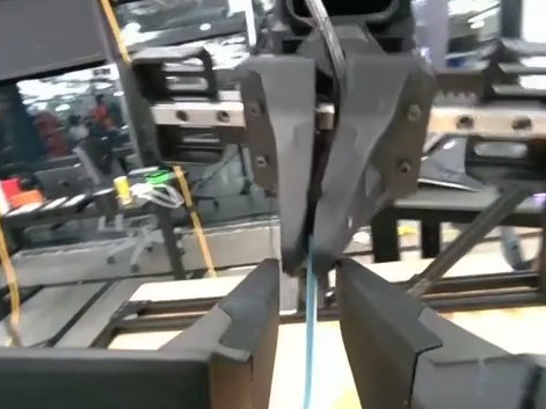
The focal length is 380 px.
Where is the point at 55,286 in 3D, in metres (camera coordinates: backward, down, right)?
(-2.968, 0.659, -1.745)

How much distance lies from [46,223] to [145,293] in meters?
1.518

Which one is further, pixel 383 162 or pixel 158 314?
pixel 158 314

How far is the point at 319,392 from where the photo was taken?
0.475m

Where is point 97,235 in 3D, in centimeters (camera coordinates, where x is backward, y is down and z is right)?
(-367.3, 30.9, -172.6)

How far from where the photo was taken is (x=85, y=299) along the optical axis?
2693 millimetres

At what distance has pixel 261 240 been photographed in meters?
3.212

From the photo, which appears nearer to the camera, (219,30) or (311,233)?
(311,233)

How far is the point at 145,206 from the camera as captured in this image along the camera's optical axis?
80.80 inches

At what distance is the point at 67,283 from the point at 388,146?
337.9 centimetres

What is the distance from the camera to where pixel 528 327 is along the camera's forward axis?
524 millimetres

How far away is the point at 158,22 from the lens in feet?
10.923

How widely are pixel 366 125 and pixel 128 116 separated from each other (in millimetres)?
3720

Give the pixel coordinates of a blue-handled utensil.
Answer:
(308, 333)

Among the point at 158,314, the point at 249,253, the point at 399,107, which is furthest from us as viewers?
the point at 249,253

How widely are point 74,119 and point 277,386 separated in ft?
12.479

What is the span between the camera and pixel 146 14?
130.37 inches

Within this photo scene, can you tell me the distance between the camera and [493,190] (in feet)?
2.832
